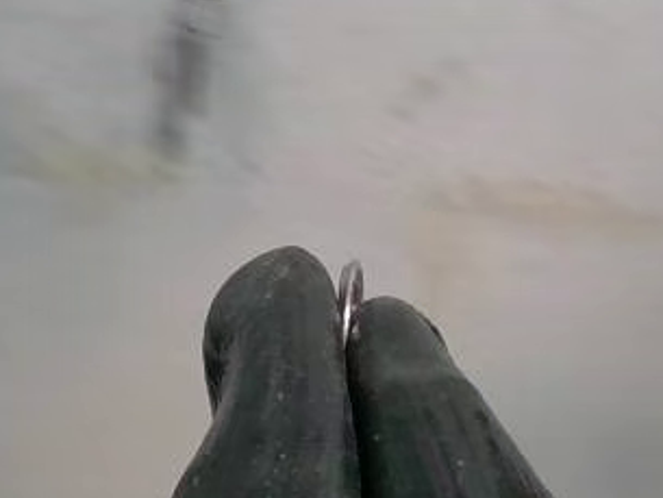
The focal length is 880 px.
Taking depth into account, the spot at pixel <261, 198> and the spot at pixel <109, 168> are 3.9 inches apart.
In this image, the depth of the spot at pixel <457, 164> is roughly 22.9 inches.
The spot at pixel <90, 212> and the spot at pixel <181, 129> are 3.2 inches apart.
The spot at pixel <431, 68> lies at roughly 22.2 inches from the camera.
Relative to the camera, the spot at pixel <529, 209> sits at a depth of 23.4 inches.
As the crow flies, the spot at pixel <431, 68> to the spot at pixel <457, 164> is 2.5 inches.
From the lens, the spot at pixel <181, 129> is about 22.0 inches away.
